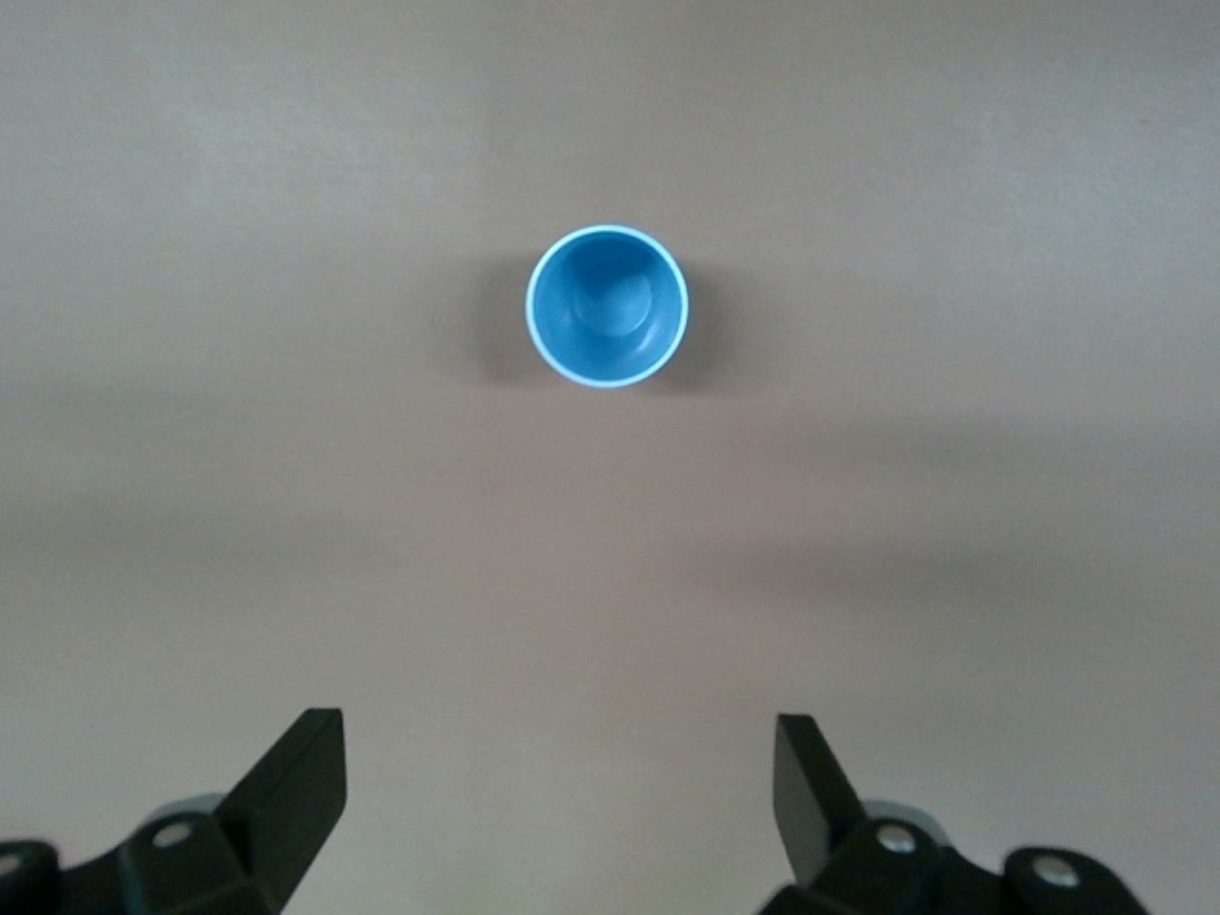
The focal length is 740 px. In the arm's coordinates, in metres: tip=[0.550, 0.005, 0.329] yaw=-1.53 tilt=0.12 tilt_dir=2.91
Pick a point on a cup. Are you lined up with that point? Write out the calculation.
Cup: pixel (609, 305)
Going straight down, the gripper lands at: (609, 435)
Offset right in the picture ≈ 0.000 m
Offset up in the picture ≈ 0.083 m
Picture right, in the arm's axes = (cos(yaw), sin(yaw)) = (cos(-1.53), sin(-1.53)) = (0.041, -0.999)
Picture up, in the arm's axes = (-sin(yaw), cos(yaw)) = (0.999, 0.041)
Move = offset right × picture right + offset up × picture up = 0.000 × (0.041, -0.999) + 0.083 × (0.999, 0.041) = (0.083, 0.003) m
New position = tip + move = (0.550, 0.005) + (0.083, 0.003) = (0.633, 0.008) m
Distance to move = √(0.083² + 0.003²) = 0.083 m
Lined up (within 0.02 m)? 0.083 ≥ 0.02, so no
